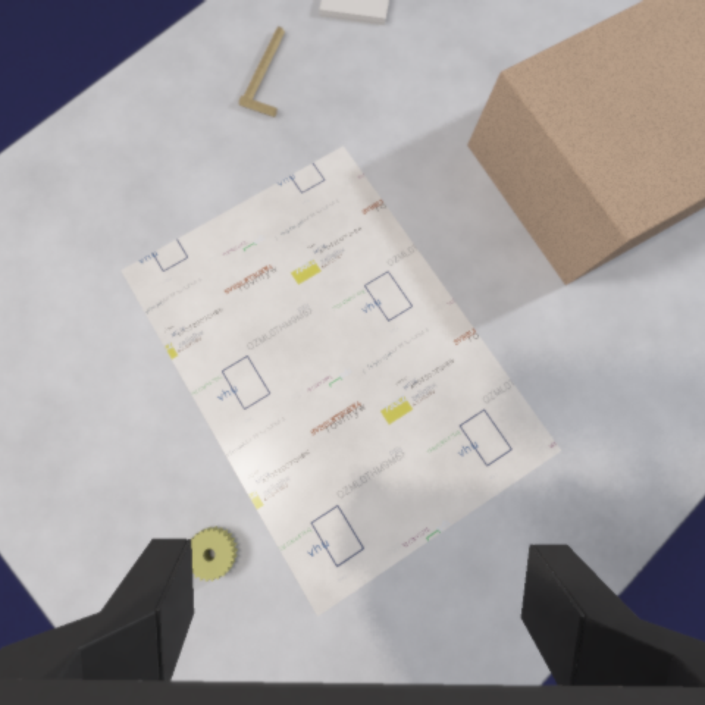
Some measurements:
How far must the arm move sideways so the gripper is aligned with the hex key?
(A) left 6.2 centimetres (B) right 6.2 centimetres
A
From the tips of the fingers, how far is it to point <157, 479>?
(A) 26.2 centimetres (B) 12.8 centimetres (C) 53.6 centimetres (D) 6.3 centimetres
A
lateral delta fingertips to the box located at <636, 125>
(A) left 19.9 centimetres (B) right 19.9 centimetres
B
In the camera's picture, would you move the gripper up or down to point at the hex key?
(A) up (B) down
A
How far are you from the sheet of paper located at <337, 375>? Measure from the fingertips.
(A) 24.4 centimetres (B) 43.8 centimetres (C) 78.5 centimetres (D) 13.6 centimetres
A
